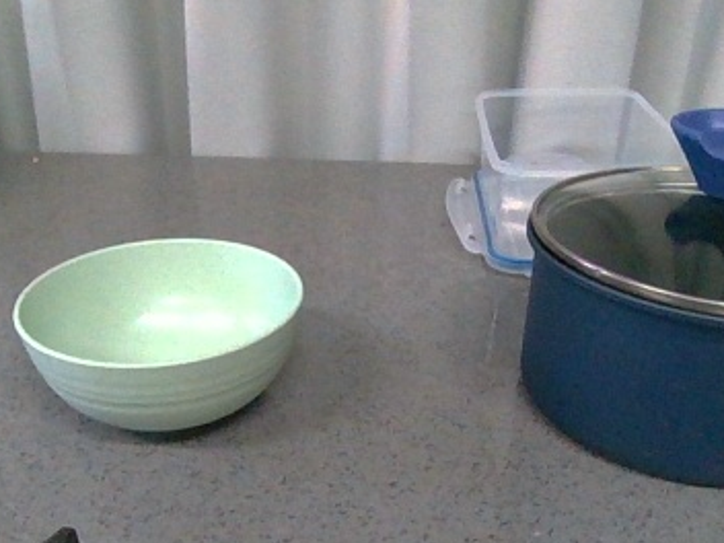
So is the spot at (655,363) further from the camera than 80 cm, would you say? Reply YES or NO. NO
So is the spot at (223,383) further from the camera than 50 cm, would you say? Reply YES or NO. NO
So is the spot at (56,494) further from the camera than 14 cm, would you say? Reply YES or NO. YES
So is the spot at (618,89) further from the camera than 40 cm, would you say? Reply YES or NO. YES
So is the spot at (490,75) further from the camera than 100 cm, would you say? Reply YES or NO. NO
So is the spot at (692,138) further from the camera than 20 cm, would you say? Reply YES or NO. YES
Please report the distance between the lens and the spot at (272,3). approx. 74.6 cm
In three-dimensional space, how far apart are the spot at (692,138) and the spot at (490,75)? approx. 41.6 cm
